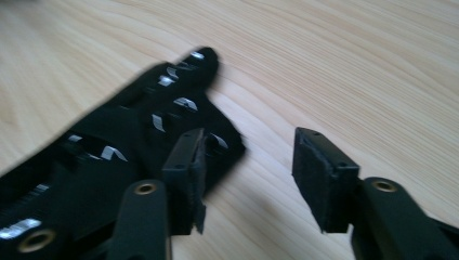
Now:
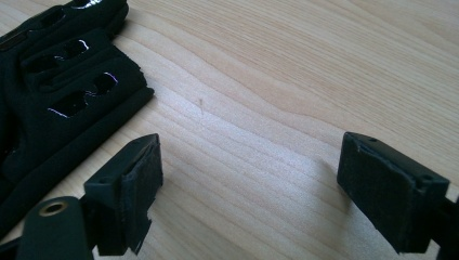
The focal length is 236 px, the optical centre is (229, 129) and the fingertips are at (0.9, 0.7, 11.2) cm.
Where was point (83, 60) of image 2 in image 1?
[193, 120]
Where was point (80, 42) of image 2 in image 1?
[190, 103]
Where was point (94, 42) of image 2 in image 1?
[200, 103]
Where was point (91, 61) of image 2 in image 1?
[199, 121]
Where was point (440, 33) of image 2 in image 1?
out of view
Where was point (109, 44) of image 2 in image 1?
[213, 106]
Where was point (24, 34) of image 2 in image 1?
[142, 90]
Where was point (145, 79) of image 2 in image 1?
[241, 139]
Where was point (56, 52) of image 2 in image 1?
[171, 111]
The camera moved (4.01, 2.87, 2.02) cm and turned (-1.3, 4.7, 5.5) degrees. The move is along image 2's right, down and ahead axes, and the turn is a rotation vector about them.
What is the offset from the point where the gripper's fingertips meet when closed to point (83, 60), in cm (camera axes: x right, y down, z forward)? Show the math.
Match in image 1: (193, 120)
Lens distortion: small
With the camera's turn undone = (193, 120) rotated by (1.3, -4.7, -5.5) degrees = (172, 119)
Shift in x = 172 - 83 = 89 px
Pixels from centre = 172 - 229 = -57 px
Depth = (focal length × move right - pixels from centre × move ahead) / shift = (236 × 4.01 - (-57) × 2.02) / 89 = (946.36 - (-115.14)) / 89 = 1061.5 / 89 = 11.9 cm
Right of the camera = (x - centre x) × depth / focal length = (83 - 229) × 11.9 / 236 = -7.4 cm
Down from the camera = (y - centre y) × depth / focal length = (60 - 129) × 11.9 / 236 = -3.5 cm
Offset = (right, down, depth) - fingertips = (-7.4, -3.5, 11.9) - (0.9, 0.7, 11.2) = (-8.3, -4.2, 0.7) cm
Between the fingers? no
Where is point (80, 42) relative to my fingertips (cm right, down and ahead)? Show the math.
Match in image 1: (190, 103)
Lens distortion: small
With the camera's turn undone = (190, 103) rotated by (1.3, -4.7, -5.5) degrees = (167, 102)
Shift in x = 167 - 80 = 87 px
Pixels from centre = 167 - 229 = -62 px
Depth = (focal length × move right - pixels from centre × move ahead) / shift = (236 × 4.01 - (-62) × 2.02) / 87 = (946.36 - (-125.24)) / 87 = 1071.6 / 87 = 12.3 cm
Right of the camera = (x - centre x) × depth / focal length = (80 - 229) × 12.3 / 236 = -7.8 cm
Down from the camera = (y - centre y) × depth / focal length = (42 - 129) × 12.3 / 236 = -4.5 cm
Offset = (right, down, depth) - fingertips = (-7.8, -4.5, 12.3) - (0.9, 0.7, 11.2) = (-8.7, -5.2, 1.1) cm
Between the fingers? no
